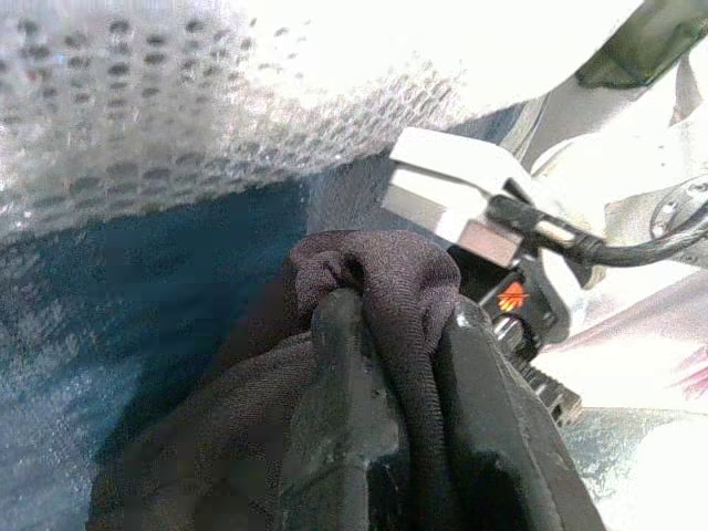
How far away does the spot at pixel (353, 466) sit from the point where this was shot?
5.6 cm
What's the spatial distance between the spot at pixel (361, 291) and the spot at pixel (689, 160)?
15.4 cm
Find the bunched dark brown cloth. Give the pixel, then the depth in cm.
(387, 272), 7.9 cm
